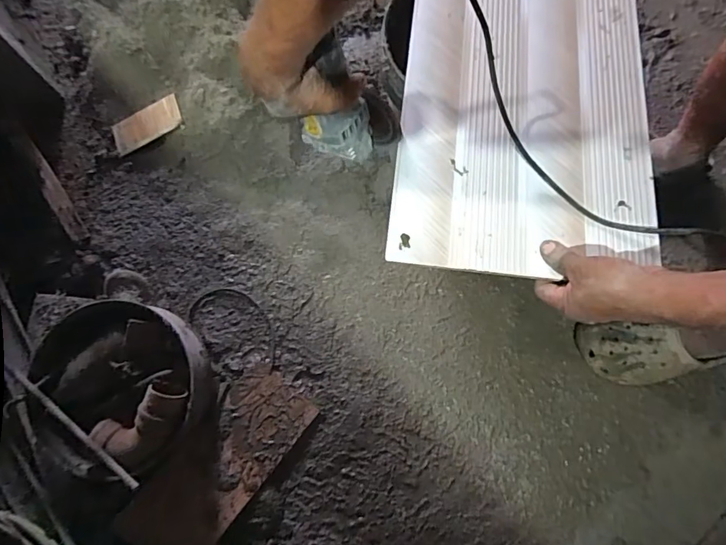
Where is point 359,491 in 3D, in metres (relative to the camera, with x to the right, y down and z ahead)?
(-0.005, 0.367, 0.785)

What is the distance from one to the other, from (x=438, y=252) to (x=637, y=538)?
2.069ft

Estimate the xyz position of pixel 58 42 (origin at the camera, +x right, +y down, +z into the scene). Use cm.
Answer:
(-72.4, -54.5, 111.0)

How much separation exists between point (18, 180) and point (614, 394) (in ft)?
3.953

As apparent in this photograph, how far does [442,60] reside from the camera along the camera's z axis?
0.623m

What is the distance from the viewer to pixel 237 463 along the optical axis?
2.580ft

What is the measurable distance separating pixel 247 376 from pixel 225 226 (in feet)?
0.988

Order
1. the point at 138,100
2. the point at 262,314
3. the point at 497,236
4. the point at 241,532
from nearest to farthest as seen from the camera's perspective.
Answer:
the point at 497,236, the point at 241,532, the point at 262,314, the point at 138,100

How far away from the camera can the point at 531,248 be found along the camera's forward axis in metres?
0.519

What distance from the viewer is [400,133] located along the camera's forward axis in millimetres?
584

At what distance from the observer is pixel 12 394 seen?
0.753 m

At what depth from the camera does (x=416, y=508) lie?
77.4 cm

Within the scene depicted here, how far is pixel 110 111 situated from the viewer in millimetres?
1029

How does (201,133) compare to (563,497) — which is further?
(201,133)

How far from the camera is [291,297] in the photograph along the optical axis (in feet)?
2.915

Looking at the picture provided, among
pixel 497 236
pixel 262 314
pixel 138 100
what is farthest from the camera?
pixel 138 100

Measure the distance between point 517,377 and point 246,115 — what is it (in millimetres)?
713

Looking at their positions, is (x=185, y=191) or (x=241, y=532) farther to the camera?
(x=185, y=191)

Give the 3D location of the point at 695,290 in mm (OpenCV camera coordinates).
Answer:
(269, 15, 378)

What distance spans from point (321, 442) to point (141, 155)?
69.4cm

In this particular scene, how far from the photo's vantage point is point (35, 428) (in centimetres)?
75.5

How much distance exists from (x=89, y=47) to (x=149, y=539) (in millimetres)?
1005
